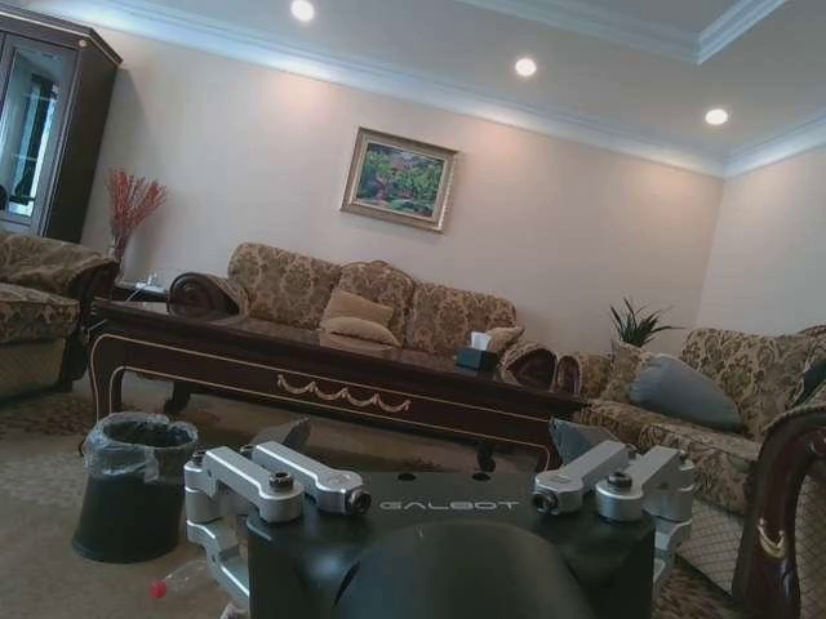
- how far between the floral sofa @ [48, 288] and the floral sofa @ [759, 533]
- 275.7 cm.
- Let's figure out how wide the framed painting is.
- 78.7 cm.
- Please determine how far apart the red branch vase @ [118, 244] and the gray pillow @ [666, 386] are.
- 356.3 cm.
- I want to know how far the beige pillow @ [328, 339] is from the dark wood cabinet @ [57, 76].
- 289.9 cm.
